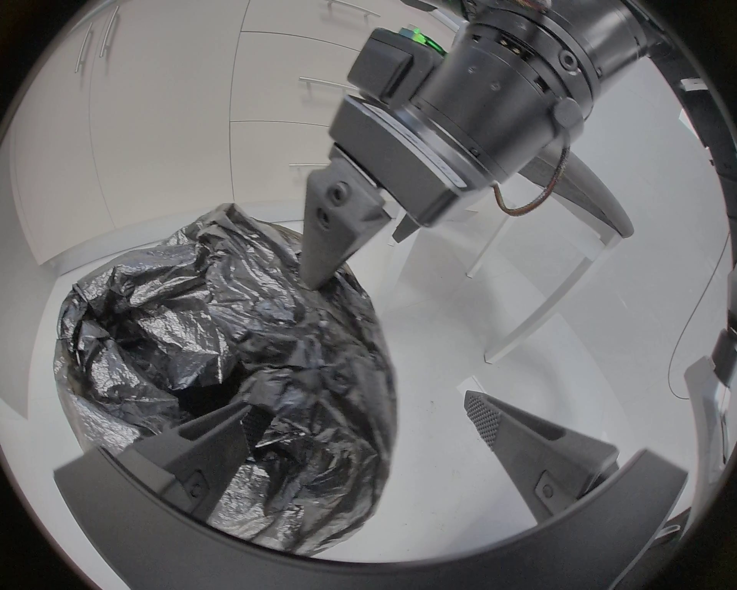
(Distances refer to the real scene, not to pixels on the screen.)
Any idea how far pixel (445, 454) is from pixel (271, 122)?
83 centimetres

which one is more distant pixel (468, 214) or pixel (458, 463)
pixel (468, 214)

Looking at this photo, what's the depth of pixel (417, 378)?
40 centimetres

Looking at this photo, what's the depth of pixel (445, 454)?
30 centimetres

